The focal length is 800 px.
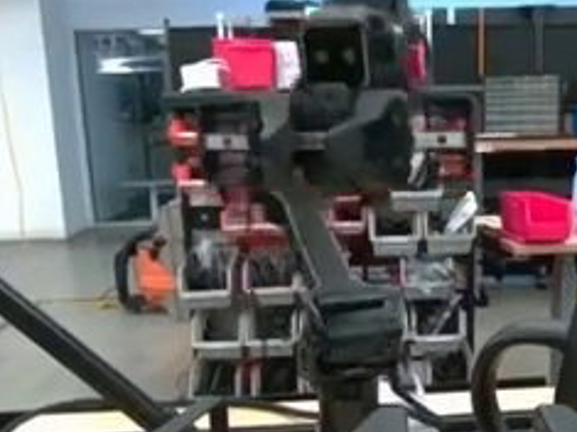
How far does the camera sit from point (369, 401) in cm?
70.7

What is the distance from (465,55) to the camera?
14.906 feet

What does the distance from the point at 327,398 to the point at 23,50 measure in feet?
16.845

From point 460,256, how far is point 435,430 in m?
1.603

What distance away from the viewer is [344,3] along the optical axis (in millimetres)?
568

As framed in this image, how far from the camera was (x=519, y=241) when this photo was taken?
2209 mm

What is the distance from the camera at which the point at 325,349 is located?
2.229 feet

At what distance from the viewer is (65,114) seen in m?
5.446

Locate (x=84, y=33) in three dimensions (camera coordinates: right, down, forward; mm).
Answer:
(-1262, -1143, 5397)

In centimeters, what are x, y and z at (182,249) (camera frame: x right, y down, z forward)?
(-29.9, 10.3, 239.2)

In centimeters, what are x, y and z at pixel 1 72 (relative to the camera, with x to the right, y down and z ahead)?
(-178.9, -88.9, 542.4)

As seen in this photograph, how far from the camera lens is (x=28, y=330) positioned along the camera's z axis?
698 mm

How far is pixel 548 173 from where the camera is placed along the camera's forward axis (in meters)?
3.766

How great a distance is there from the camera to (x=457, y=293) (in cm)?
225.3
